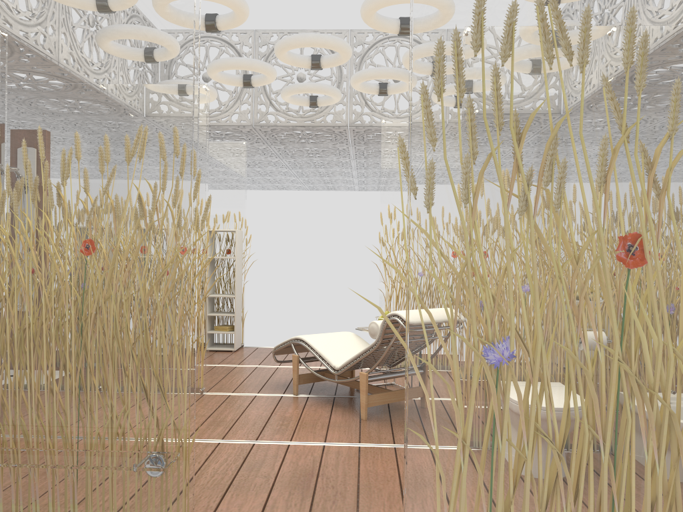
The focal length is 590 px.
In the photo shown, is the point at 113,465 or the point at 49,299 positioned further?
the point at 49,299

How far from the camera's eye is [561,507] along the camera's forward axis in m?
1.15

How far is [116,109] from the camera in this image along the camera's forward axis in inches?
96.7

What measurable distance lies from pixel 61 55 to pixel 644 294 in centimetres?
238

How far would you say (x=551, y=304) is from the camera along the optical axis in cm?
115

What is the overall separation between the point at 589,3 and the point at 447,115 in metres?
0.35

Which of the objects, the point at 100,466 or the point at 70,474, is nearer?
the point at 100,466

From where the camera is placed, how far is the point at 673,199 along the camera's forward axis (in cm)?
114

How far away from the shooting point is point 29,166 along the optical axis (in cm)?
247

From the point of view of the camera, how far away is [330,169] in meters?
11.1

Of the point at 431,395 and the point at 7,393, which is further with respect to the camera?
the point at 7,393

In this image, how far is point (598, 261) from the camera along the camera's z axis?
3.77 ft

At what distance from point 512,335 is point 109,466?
1.72 metres

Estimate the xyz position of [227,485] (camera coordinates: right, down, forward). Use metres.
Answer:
(-0.59, 1.18, 3.04)

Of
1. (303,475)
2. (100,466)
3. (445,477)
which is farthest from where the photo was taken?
(303,475)

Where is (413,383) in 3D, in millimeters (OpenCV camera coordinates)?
(141, 251, 1164)

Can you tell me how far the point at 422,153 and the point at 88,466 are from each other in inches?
71.7

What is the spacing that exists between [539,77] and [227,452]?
3.03 meters

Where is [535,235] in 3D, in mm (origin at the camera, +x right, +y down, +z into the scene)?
(379, -41, 1154)

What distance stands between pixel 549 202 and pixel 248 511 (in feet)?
7.24

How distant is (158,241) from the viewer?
2.45 meters

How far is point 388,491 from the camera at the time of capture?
299 cm

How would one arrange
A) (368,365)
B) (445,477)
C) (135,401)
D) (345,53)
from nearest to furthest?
(445,477) → (135,401) → (368,365) → (345,53)
